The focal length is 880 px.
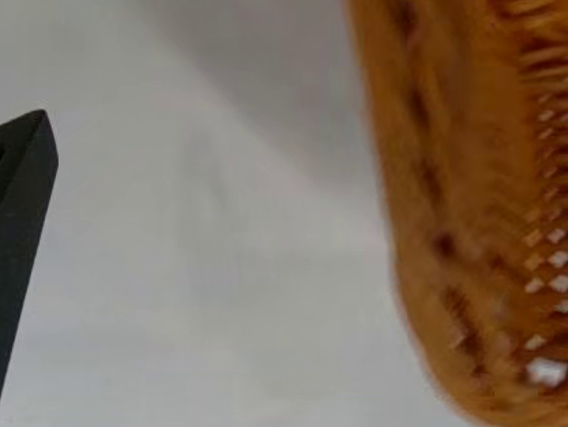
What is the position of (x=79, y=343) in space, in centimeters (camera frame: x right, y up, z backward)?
(-5.7, -3.6, -25.1)

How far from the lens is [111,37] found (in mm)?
196

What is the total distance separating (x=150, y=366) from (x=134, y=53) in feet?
0.334

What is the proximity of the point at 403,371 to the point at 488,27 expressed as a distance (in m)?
0.124

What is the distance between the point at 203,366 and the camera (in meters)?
0.265

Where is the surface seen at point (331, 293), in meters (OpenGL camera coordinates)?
(0.014, -0.023, -0.254)

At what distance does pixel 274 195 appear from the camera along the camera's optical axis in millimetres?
229

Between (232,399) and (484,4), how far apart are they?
14.5 centimetres

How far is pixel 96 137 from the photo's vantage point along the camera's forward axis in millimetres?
211

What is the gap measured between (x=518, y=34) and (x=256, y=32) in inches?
2.45

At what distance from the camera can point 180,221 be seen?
23.0 cm

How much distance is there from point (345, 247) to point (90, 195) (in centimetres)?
7.0

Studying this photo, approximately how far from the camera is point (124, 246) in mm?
232

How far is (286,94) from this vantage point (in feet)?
0.693

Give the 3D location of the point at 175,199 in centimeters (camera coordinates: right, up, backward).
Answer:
(-2.7, 0.4, -22.6)

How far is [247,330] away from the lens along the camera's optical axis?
0.849ft

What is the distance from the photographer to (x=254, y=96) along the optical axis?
210 mm
